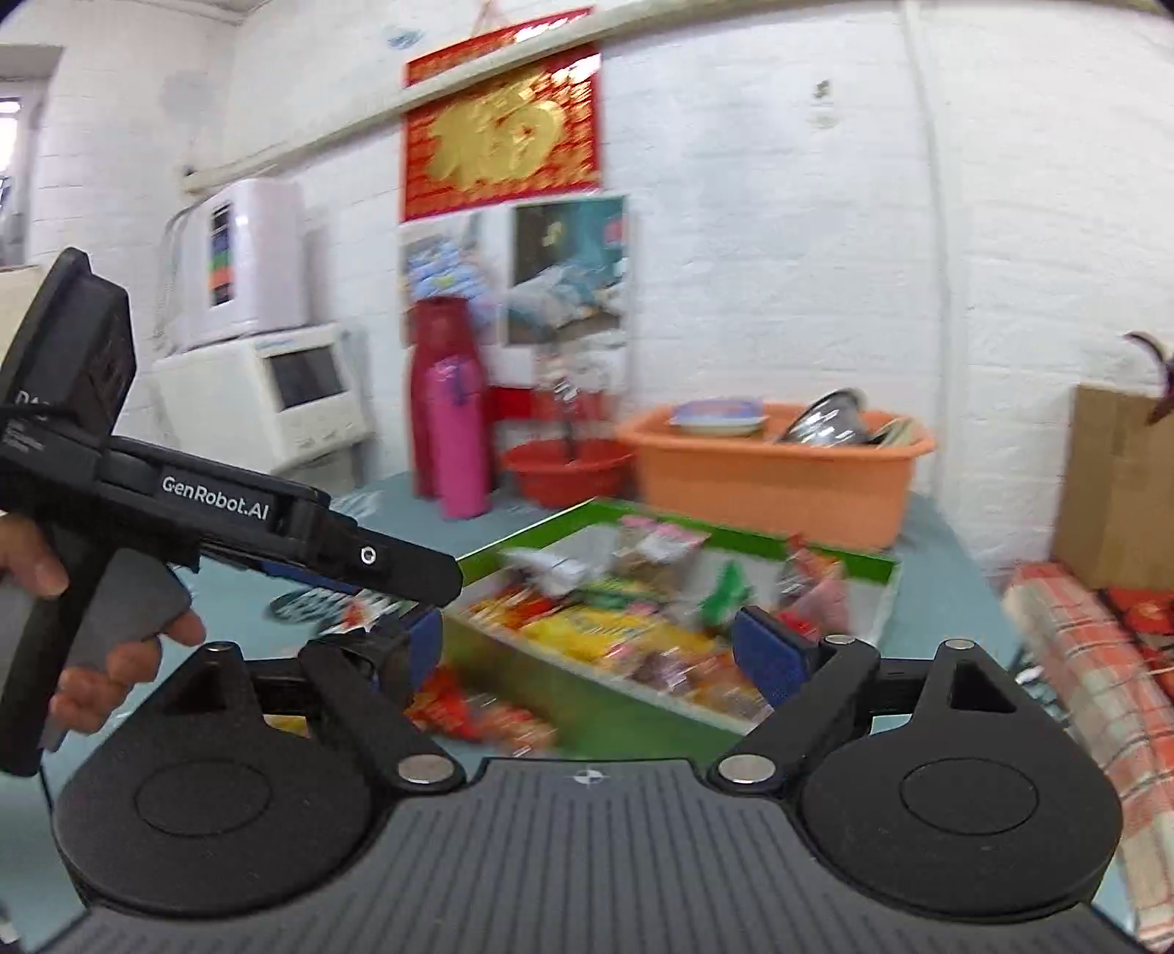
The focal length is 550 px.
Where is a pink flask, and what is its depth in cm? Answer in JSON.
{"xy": [454, 385], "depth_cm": 62.7}
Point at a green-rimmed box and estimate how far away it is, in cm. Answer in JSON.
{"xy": [601, 713], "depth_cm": 24.6}
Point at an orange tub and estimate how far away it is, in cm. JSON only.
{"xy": [829, 494], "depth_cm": 46.1}
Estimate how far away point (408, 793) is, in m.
0.052
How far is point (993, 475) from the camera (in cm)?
60.8
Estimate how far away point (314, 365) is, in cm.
84.0
